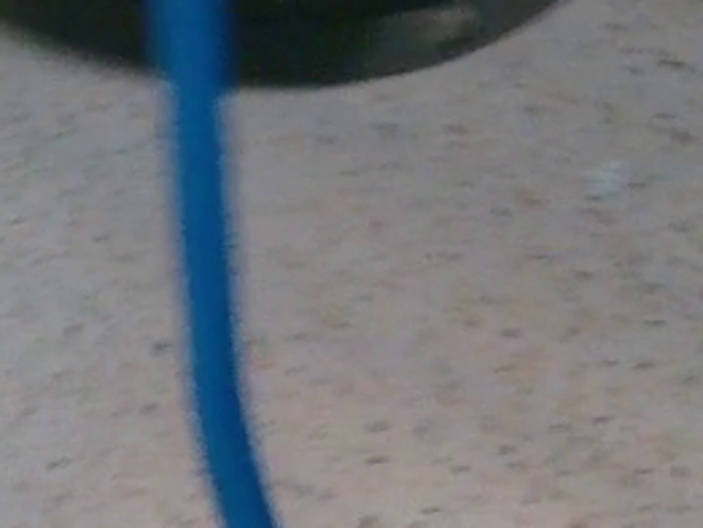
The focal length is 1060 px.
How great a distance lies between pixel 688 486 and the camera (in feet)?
0.700

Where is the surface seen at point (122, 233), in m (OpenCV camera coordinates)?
(-0.062, -0.008, 0.288)

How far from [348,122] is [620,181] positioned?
0.236 ft

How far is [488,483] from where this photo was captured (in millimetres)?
228

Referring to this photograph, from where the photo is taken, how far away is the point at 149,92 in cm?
30.2

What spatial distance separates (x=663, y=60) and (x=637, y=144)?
0.071ft

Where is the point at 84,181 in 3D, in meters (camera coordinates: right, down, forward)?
(-0.074, -0.022, 0.299)

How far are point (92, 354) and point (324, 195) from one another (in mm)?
74

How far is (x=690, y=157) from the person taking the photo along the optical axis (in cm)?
23.8

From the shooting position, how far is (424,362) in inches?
9.59

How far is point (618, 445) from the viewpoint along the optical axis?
22.1 cm

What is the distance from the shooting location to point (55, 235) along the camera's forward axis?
295 millimetres

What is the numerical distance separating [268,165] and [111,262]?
0.050 m

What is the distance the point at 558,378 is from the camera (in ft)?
0.758

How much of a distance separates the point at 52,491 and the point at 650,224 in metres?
0.161

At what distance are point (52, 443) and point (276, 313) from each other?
0.069 m

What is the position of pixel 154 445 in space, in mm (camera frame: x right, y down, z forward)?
(-49, 46, 261)

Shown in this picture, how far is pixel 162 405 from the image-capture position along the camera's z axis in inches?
10.42
